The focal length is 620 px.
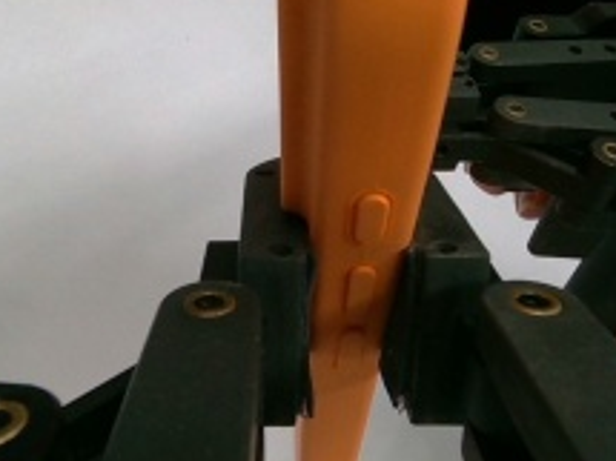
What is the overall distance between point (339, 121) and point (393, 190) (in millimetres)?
12

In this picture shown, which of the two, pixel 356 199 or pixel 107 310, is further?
pixel 107 310

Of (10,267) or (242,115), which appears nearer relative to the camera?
(10,267)

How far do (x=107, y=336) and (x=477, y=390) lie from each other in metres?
0.17

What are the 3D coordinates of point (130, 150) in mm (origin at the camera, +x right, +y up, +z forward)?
(-79, 36, 272)

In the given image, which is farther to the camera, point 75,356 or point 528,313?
point 75,356

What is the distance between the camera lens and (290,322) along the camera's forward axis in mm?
84

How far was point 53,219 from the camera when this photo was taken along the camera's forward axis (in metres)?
0.23

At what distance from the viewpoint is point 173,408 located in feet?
0.20

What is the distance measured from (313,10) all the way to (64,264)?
0.19 metres

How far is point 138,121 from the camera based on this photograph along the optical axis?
0.930ft

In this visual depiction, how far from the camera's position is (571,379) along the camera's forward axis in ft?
0.20

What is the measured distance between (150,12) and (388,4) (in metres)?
0.29

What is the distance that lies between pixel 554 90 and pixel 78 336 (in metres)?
0.17

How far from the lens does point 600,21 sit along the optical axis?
17.9 cm

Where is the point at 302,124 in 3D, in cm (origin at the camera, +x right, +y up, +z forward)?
(-0.1, 1.4, 8.1)

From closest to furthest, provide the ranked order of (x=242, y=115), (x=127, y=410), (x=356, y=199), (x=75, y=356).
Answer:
(x=127, y=410) < (x=356, y=199) < (x=75, y=356) < (x=242, y=115)

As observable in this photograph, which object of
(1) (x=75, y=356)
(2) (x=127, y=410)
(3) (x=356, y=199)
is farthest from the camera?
(1) (x=75, y=356)

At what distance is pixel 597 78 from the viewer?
171mm

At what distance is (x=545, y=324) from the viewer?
2.84 inches

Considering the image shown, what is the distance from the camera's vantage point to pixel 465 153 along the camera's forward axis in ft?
0.50

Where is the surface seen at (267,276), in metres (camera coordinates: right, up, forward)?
(-0.005, -0.006, 0.082)

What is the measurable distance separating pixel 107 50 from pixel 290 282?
0.827 ft
